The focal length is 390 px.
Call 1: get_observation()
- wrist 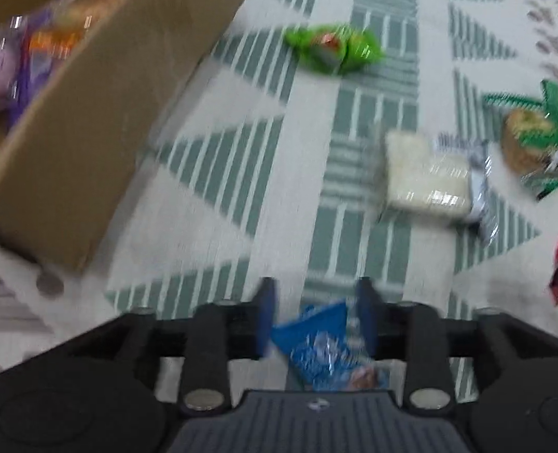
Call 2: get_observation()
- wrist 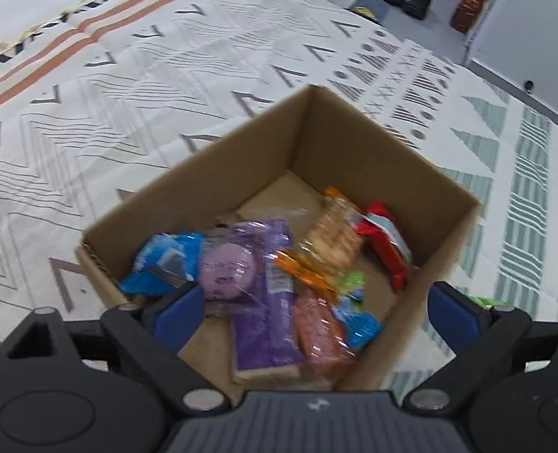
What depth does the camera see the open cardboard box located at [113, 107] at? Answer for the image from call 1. 14.0 cm.
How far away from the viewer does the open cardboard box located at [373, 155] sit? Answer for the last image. 26.9 cm.
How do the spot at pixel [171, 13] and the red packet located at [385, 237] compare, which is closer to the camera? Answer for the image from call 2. The red packet located at [385, 237].
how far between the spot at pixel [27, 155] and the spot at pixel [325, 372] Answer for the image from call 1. 15.4 cm.
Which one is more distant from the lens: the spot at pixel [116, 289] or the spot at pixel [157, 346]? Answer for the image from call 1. The spot at pixel [116, 289].
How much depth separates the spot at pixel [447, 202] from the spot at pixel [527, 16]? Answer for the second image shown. 82.8 cm.
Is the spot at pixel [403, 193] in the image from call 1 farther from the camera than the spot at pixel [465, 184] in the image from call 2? No.
